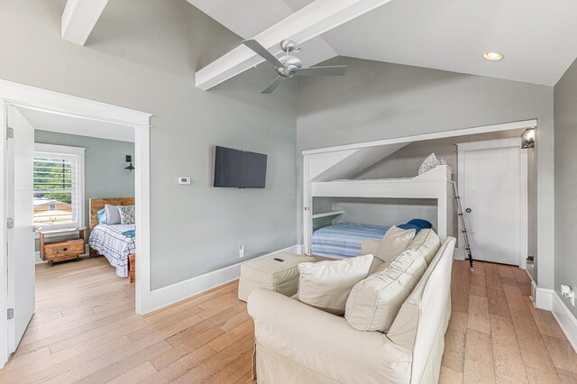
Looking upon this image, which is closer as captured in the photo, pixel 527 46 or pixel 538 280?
pixel 527 46

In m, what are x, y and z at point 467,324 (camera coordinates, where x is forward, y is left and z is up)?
(2.41, -1.73, -1.28)

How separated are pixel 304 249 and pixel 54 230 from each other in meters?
4.59

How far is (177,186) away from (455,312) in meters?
3.39

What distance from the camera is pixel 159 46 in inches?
108

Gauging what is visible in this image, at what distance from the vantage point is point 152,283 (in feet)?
8.93

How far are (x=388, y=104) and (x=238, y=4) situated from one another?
247 cm

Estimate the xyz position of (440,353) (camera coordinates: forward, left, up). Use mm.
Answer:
(1811, -1103, -1175)

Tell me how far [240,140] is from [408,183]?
2552 millimetres

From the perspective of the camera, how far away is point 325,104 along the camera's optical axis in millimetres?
4547

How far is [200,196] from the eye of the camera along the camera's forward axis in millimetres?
3180

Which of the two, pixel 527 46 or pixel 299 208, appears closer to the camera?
pixel 527 46

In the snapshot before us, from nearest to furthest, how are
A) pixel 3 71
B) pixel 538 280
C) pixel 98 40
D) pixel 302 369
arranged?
1. pixel 302 369
2. pixel 3 71
3. pixel 98 40
4. pixel 538 280

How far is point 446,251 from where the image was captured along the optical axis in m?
2.04

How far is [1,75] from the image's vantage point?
1880 mm

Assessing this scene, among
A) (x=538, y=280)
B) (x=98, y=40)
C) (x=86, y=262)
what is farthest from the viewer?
(x=86, y=262)

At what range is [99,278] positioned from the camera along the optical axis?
3.64 meters

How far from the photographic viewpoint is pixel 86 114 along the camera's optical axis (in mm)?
2268

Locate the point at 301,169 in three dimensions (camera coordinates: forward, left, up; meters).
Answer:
(4.84, -0.25, 0.43)

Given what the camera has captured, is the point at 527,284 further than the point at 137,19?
Yes

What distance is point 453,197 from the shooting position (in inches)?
174

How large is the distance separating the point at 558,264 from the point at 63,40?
5104 millimetres

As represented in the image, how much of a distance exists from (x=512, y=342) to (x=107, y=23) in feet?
15.2
